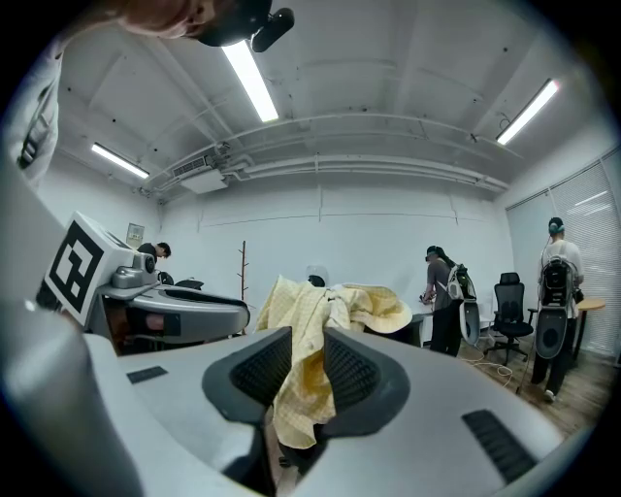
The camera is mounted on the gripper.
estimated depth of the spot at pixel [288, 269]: 2.20 m.
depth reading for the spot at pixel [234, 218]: 2.48 m.
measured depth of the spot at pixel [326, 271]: 2.12 m.
